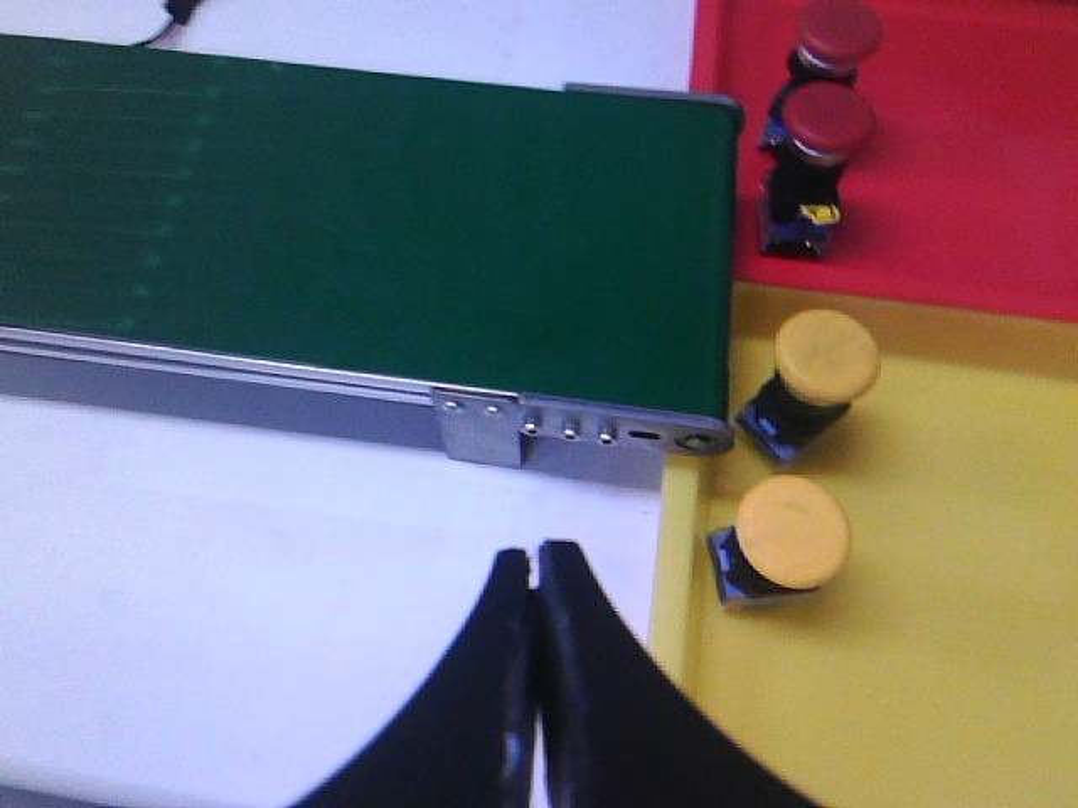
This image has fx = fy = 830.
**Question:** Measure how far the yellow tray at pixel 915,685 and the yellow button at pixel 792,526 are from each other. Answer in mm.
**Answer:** ~103 millimetres

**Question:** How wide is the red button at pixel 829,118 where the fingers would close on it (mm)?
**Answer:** ~37 millimetres

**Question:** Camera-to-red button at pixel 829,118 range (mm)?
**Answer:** ~350 millimetres

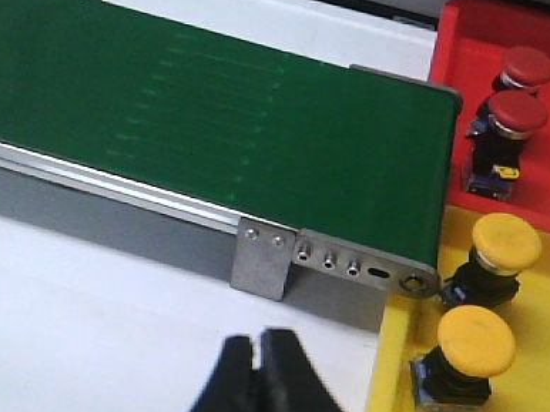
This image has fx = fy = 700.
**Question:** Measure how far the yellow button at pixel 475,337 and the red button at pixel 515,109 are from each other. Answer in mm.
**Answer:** ~181 millimetres

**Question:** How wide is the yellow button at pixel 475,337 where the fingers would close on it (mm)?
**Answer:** ~36 millimetres

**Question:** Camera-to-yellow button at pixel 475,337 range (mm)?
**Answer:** ~343 millimetres

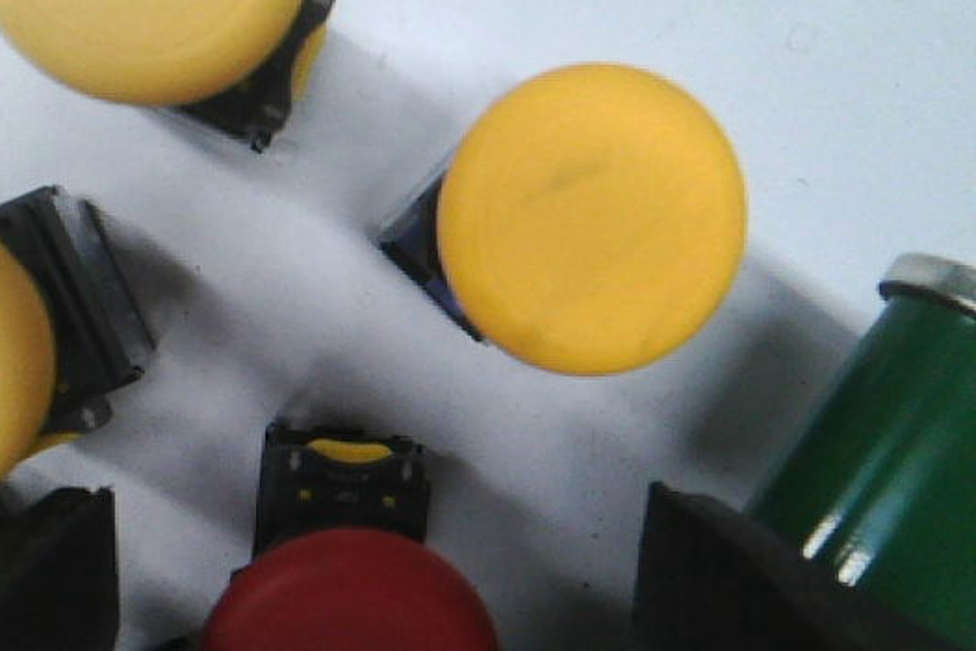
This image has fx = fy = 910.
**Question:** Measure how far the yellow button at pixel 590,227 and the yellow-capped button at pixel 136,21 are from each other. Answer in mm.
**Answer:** ~58 millimetres

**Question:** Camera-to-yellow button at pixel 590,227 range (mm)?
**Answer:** ~112 millimetres

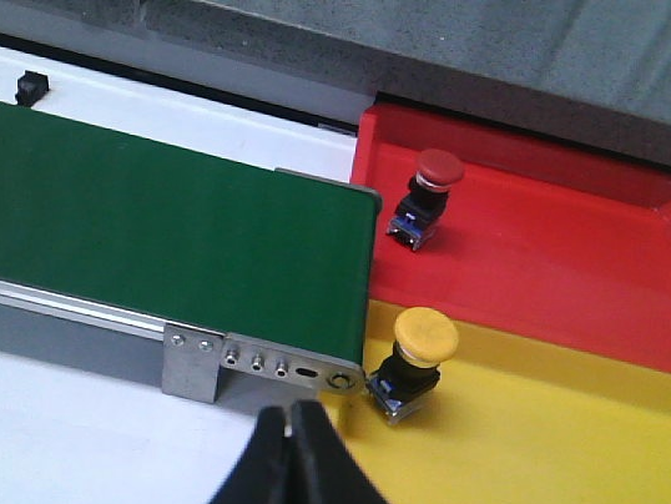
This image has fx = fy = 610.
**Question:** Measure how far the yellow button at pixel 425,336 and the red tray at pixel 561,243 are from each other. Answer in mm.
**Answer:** ~262 millimetres

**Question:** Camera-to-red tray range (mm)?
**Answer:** ~542 millimetres

